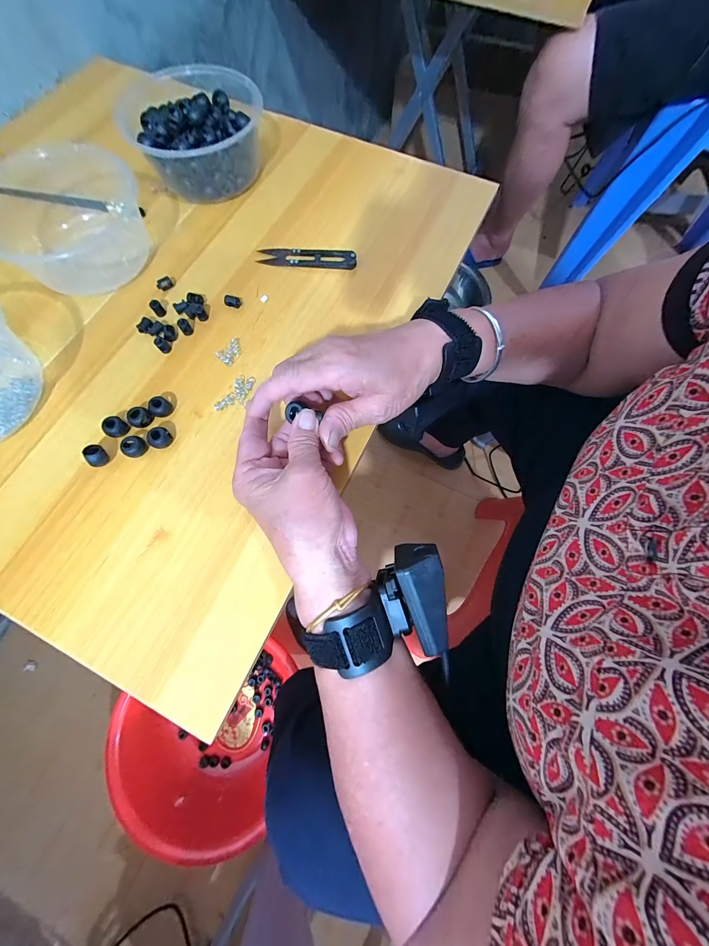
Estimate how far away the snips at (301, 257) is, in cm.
31.1
